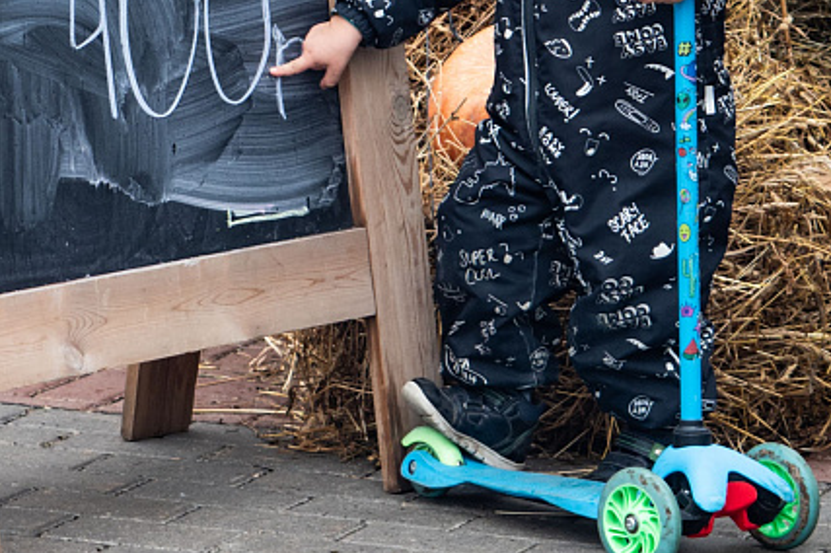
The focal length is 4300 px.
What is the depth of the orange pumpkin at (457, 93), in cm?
947.8
